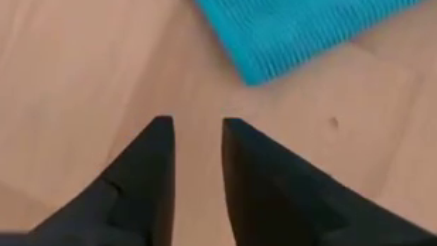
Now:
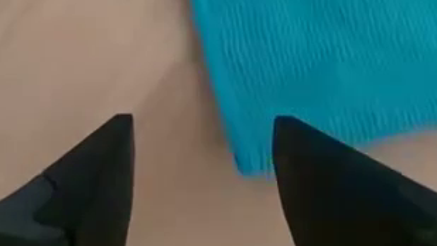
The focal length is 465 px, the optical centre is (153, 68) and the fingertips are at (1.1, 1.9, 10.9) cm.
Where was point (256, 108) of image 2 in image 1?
[249, 28]
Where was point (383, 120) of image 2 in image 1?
[363, 12]
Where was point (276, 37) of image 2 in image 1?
out of view
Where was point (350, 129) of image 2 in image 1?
[335, 29]
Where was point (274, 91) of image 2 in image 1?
[262, 10]
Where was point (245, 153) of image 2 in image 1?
[247, 66]
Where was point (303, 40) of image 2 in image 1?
out of view
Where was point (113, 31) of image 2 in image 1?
out of view
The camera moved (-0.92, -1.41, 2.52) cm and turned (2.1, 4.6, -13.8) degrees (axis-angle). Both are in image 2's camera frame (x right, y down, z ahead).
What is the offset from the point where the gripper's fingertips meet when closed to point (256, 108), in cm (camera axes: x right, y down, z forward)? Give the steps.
Match in image 1: (249, 28)
Lens distortion: small
With the camera's turn undone = (249, 28) rotated by (-2.1, -4.6, 13.8) degrees = (215, 65)
Shift in y = 65 - 108 = -43 px
Pixels from centre = 65 - 68 = -3 px
Depth = (focal length × move down - pixels from centre × move ahead) / shift = (465 × (-1.41) - (-3) × 2.52) / (-43) = (-655.65 - (-7.56)) / (-43) = -648.09 / (-43) = 15.1 cm
Right of the camera = (x - centre x) × depth / focal length = (256 - 153) × 15.1 / 465 = 3.3 cm
Down from the camera = (y - centre y) × depth / focal length = (108 - 68) × 15.1 / 465 = 1.3 cm
Offset = (right, down, depth) - fingertips = (3.3, 1.3, 15.1) - (1.1, 1.9, 10.9) = (2.2, -0.6, 4.2) cm
Is that point where the fingertips would close? no
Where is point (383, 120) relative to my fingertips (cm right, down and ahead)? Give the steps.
Match in image 1: (363, 12)
Lens distortion: small
With the camera's turn undone = (363, 12) rotated by (-2.1, -4.6, 13.8) degrees = (324, 76)
Shift in x = 324 - 383 = -59 px
Pixels from centre = 324 - 153 = 171 px
Depth = (focal length × move right - pixels from centre × move ahead) / shift = (465 × (-0.92) - 171 × 2.52) / (-59) = (-427.8 - 430.92) / (-59) = -858.72 / (-59) = 14.6 cm
Right of the camera = (x - centre x) × depth / focal length = (383 - 153) × 14.6 / 465 = 7.2 cm
Down from the camera = (y - centre y) × depth / focal length = (120 - 68) × 14.6 / 465 = 1.6 cm
Offset = (right, down, depth) - fingertips = (7.2, 1.6, 14.6) - (1.1, 1.9, 10.9) = (6.1, -0.3, 3.7) cm
Is that point where the fingertips would close? no
